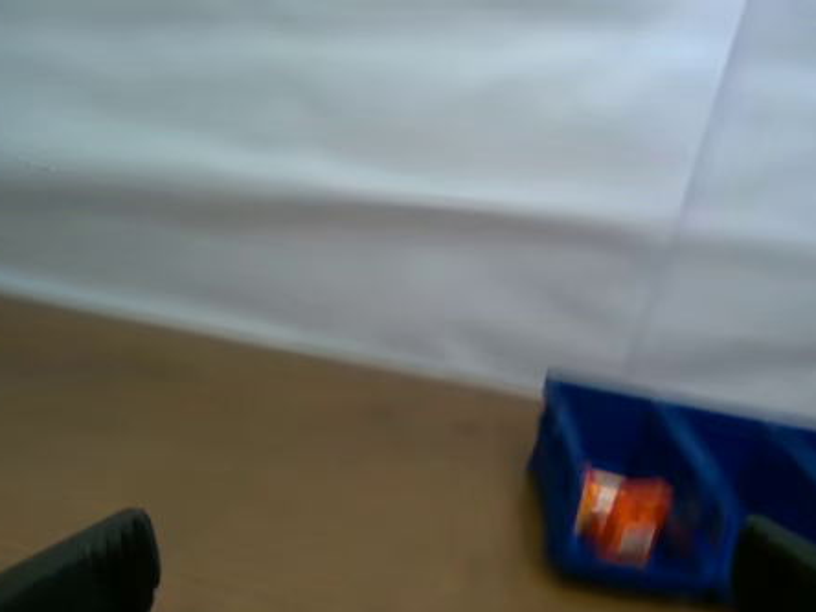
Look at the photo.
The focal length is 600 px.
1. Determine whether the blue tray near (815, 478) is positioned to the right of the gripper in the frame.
Yes
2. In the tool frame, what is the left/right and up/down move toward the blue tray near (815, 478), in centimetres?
Right by 25.9 cm, then down by 21.2 cm
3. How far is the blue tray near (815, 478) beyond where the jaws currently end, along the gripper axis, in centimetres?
28.2 cm
